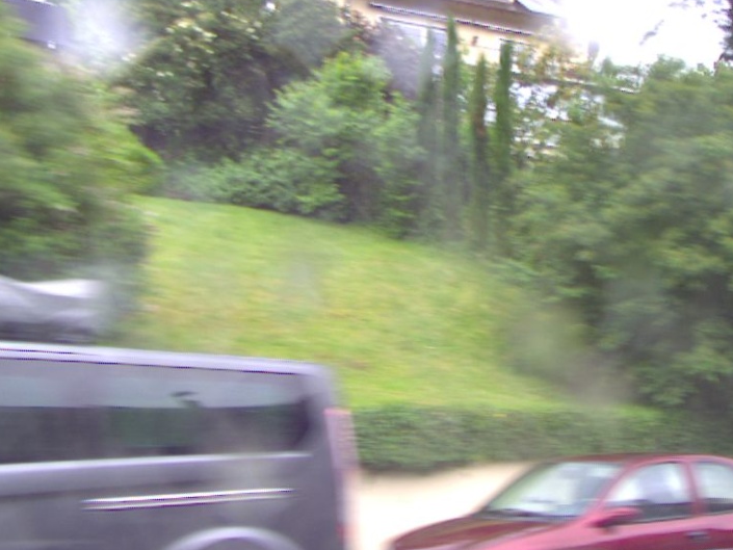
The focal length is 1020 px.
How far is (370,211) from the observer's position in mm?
23834

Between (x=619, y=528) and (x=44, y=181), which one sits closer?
(x=619, y=528)

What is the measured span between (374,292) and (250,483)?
424 inches

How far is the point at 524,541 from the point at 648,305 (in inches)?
241

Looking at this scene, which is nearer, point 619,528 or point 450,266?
point 619,528

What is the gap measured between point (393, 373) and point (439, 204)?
8.66 meters

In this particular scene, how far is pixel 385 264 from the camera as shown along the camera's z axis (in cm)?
1825

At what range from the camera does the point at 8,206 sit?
994 centimetres

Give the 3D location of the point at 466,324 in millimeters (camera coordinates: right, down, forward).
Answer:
(1519, 750, 15879)

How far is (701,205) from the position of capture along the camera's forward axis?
12.7 meters

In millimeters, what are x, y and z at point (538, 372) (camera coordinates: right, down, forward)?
(2403, 1325, 14446)

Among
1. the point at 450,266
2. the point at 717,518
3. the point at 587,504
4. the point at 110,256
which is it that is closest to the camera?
the point at 717,518

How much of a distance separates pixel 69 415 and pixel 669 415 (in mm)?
9180

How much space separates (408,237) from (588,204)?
7823mm

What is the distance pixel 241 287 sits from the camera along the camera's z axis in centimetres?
1505

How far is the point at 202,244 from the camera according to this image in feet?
58.0

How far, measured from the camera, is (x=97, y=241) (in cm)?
1086

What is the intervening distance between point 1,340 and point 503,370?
9360mm

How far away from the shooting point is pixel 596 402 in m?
13.1

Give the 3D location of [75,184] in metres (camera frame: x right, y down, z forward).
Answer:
(-2.93, -0.86, 10.42)

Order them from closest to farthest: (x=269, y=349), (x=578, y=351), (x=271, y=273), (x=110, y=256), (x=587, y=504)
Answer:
(x=587, y=504) → (x=110, y=256) → (x=269, y=349) → (x=578, y=351) → (x=271, y=273)

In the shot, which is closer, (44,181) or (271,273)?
(44,181)

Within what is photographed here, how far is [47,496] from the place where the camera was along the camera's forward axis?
16.3ft
